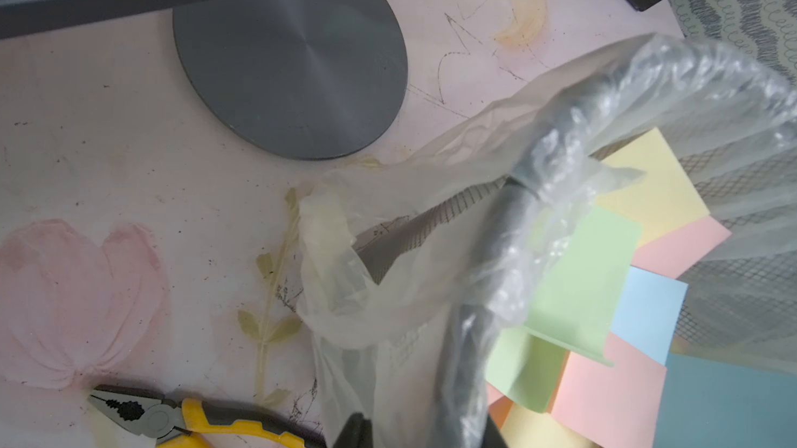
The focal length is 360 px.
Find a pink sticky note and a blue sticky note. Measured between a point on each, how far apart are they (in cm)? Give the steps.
Pink sticky note: at (606, 400), depth ≈ 17.9 cm
Blue sticky note: at (732, 427), depth ≈ 19.1 cm
Difference in the image plane ≈ 7.5 cm
Depth difference = 19.1 − 17.9 = 1.2 cm
Total distance = √(difference in the image plane² + depth difference²) = √(7.5² + 1.2²) = 7.6 cm
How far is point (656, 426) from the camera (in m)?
0.202
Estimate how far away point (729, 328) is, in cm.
21.0
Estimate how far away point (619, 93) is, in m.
0.097
